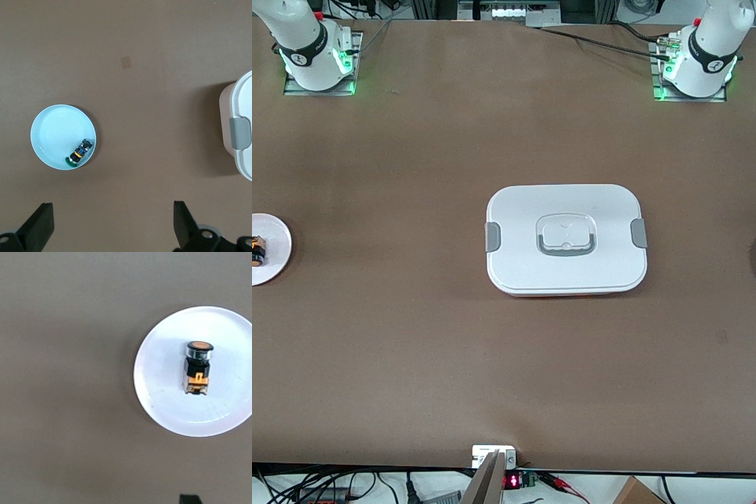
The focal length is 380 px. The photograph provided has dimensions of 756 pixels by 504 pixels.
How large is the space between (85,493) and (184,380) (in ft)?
0.78

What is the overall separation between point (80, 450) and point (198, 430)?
0.18 meters

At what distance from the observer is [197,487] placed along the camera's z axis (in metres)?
0.60

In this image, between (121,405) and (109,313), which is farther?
(121,405)

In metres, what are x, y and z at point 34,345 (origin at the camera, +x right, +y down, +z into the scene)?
(-0.131, -0.047, 0.535)

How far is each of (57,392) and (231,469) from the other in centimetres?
28.7

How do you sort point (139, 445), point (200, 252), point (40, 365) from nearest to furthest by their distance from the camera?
1. point (200, 252)
2. point (40, 365)
3. point (139, 445)

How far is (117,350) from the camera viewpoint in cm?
54.0

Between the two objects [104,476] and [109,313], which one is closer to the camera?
[109,313]

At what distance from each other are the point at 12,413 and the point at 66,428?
8.4 cm

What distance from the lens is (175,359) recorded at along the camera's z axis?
0.54m

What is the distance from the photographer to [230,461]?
23.21 inches

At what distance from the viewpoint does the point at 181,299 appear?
1.714 feet

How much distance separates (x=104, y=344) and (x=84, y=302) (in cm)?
6.4

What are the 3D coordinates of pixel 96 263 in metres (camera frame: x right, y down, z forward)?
(-0.040, -0.154, 0.506)

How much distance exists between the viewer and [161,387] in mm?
554

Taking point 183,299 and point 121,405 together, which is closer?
point 183,299

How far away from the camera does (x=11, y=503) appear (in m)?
0.60

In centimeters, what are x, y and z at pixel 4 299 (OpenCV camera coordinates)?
(-16.9, -11.0, 51.6)

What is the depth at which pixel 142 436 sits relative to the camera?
22.70 inches

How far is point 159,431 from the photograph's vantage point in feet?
1.89

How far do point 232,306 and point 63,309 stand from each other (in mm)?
230

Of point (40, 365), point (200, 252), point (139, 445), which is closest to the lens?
point (200, 252)
